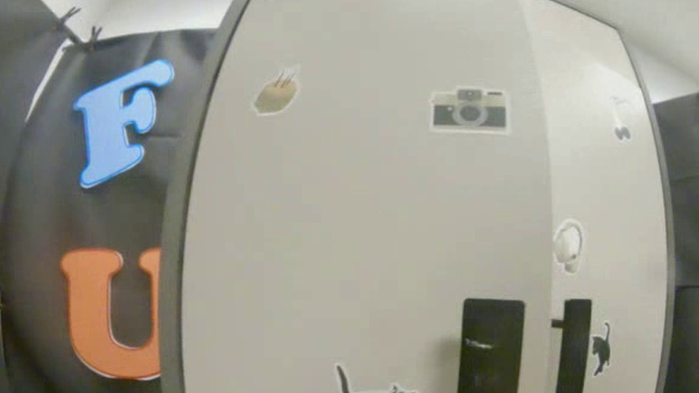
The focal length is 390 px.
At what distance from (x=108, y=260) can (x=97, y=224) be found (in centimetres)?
9.6

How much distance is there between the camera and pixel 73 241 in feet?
2.321

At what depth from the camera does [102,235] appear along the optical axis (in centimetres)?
73.5

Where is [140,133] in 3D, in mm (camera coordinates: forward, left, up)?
(813, 490, 202)

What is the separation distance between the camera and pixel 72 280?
2.246ft

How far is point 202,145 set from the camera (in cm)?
26.9

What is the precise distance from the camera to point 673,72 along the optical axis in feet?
5.408

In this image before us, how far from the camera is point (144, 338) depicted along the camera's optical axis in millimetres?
710

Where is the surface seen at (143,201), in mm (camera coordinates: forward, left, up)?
(784, 463, 16)

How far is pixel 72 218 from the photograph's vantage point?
0.718m

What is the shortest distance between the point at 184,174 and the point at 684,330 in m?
1.260

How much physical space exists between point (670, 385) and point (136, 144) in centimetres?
158.0

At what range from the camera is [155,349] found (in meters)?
0.709

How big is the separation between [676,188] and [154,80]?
1627mm

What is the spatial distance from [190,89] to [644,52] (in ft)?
8.070

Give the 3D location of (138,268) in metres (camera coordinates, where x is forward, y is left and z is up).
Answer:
(0.746, 0.470, -0.147)

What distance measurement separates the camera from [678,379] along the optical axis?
670mm

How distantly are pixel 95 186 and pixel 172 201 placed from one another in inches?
26.43
